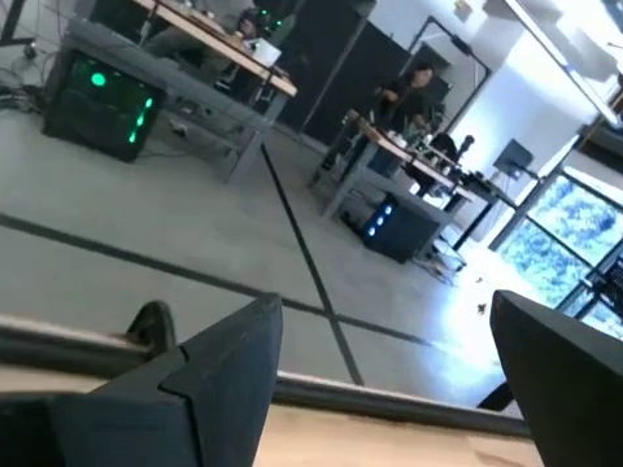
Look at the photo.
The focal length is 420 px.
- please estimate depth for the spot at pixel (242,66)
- approx. 2.36 m
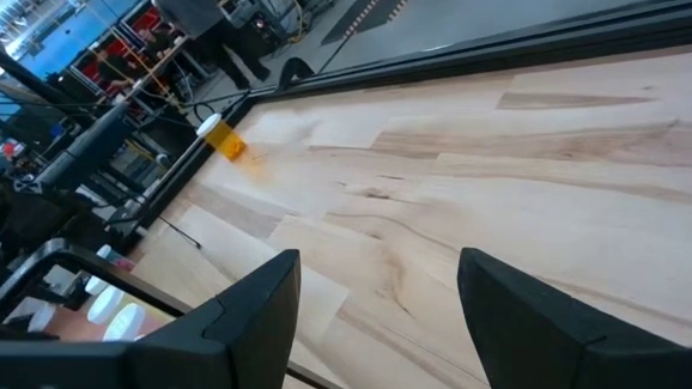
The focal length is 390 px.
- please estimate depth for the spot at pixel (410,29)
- approx. 2.58 m
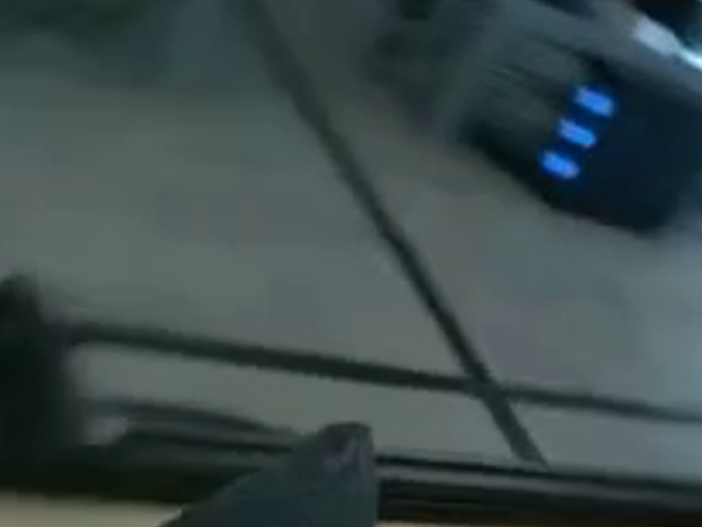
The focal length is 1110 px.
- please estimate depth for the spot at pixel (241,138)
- approx. 2.82 m
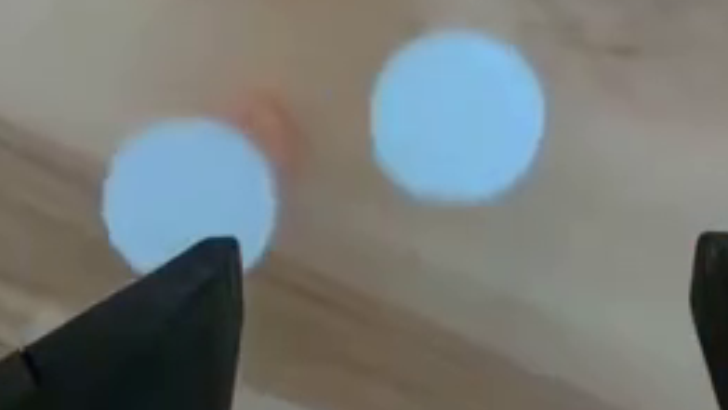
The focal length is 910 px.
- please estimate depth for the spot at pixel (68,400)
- approx. 0.07 m
